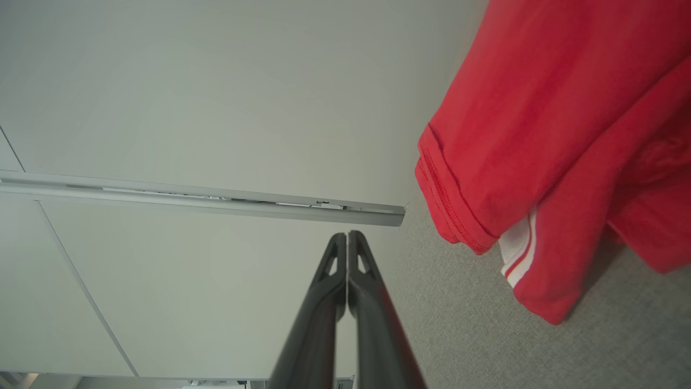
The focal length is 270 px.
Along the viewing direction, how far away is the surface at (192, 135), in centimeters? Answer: Close to 62.3 cm.
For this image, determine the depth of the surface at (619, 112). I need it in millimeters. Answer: Maybe 93 mm.
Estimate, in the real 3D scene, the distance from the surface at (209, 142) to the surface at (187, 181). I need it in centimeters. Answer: 13.3 cm
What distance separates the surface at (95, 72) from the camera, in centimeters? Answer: It's about 52.6 cm away.
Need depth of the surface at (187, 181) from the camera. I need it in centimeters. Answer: 69.2 cm, roughly.
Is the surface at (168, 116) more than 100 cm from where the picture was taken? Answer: Nope.
